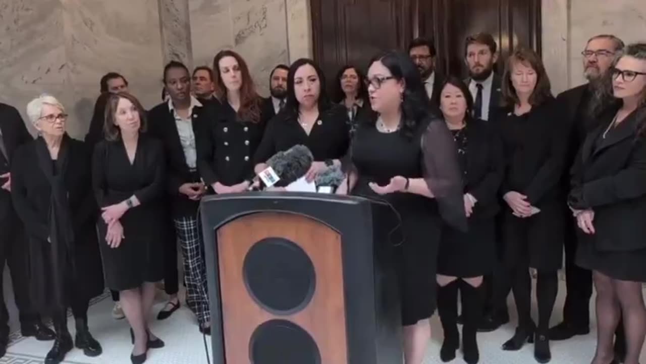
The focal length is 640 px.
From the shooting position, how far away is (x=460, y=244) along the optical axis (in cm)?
298

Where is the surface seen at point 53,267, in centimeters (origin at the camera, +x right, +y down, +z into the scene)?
(-147, 46, 350)

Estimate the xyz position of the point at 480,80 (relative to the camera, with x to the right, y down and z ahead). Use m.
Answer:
(0.91, -0.59, 3.73)

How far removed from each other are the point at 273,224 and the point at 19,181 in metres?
2.45

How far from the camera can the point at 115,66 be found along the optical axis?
512cm

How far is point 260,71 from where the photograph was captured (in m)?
5.43

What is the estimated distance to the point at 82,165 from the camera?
3541 millimetres

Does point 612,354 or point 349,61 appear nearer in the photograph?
point 612,354

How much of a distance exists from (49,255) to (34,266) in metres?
0.11

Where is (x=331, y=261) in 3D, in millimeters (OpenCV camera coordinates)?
(22, 195, 1584)

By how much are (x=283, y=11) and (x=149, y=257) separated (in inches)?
107

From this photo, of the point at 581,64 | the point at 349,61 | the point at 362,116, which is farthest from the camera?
the point at 349,61

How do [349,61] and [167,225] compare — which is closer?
[167,225]

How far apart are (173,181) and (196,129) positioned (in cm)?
32

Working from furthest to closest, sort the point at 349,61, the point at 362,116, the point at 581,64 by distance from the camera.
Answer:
the point at 349,61, the point at 581,64, the point at 362,116

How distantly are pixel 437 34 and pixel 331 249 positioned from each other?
3.76 metres

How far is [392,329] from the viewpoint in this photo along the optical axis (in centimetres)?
176

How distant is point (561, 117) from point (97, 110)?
2.87 metres

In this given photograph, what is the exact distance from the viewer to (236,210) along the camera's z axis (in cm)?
165

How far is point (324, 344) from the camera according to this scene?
63.4 inches

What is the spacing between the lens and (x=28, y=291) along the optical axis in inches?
155

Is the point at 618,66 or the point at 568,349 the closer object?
the point at 618,66

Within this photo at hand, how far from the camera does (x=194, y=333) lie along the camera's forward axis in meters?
3.79
